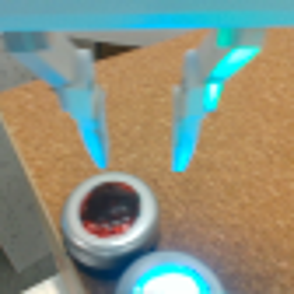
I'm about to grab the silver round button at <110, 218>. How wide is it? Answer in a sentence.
My estimate is 0.060 m.

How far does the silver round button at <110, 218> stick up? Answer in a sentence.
It's 0.039 m tall.

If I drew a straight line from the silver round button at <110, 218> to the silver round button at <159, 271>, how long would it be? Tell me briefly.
About 0.050 m, straight-line.

